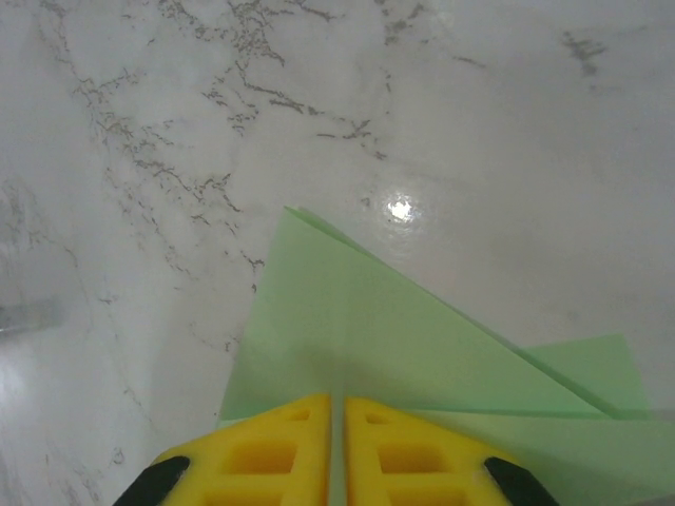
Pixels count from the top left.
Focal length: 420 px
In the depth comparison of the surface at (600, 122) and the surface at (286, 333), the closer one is the surface at (600, 122).
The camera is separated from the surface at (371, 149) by 0.09 m.
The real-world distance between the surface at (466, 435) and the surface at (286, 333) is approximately 0.05 m.
